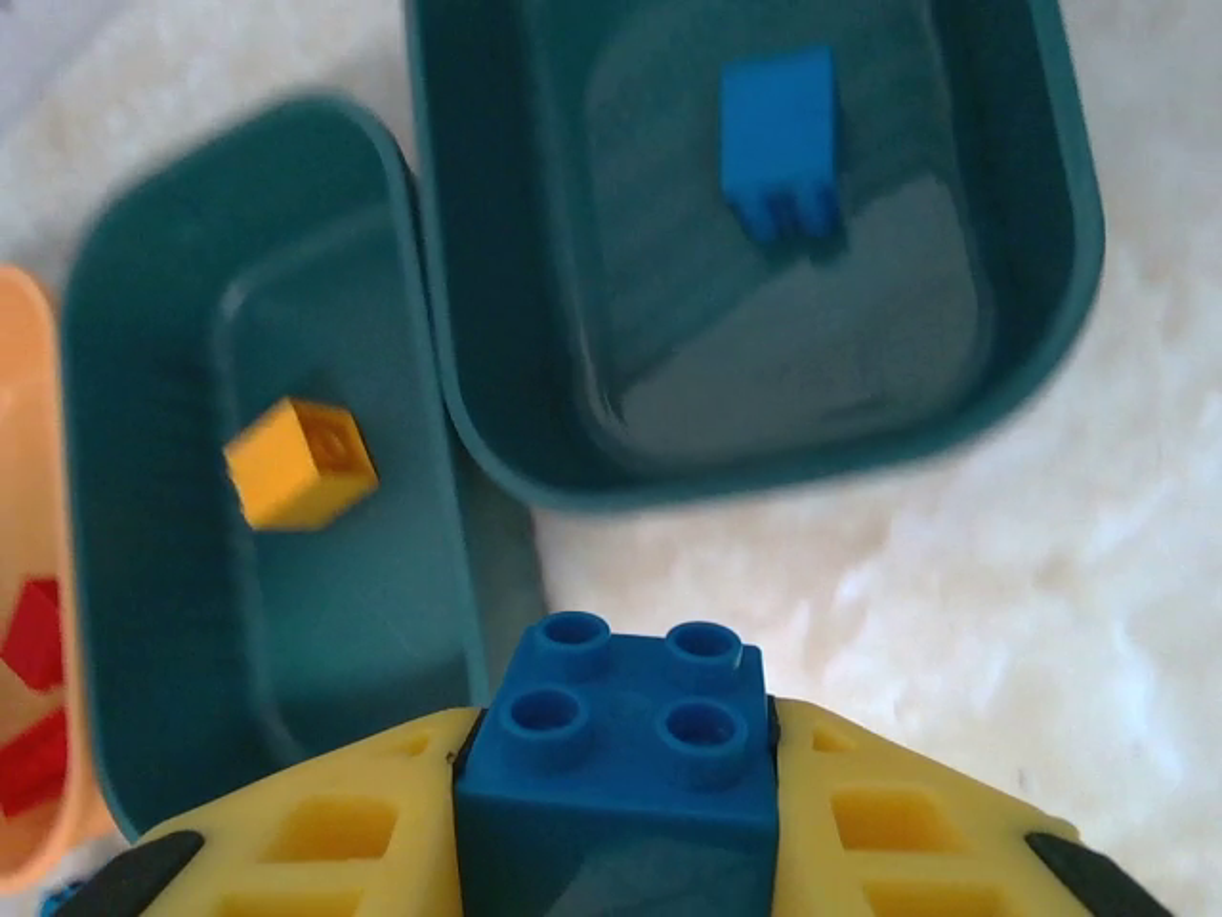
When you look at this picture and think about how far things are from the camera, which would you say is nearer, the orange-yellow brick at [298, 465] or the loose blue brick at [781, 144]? Pretty sure it's the loose blue brick.
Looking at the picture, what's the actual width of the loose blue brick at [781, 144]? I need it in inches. 1.3in or so.
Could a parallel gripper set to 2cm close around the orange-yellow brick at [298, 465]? no
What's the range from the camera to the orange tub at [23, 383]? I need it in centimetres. The camera is 37.9cm from the orange tub at [23, 383].
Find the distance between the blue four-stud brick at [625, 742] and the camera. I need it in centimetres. Close to 7.1cm.
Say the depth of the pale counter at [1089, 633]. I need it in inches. 8.1in.
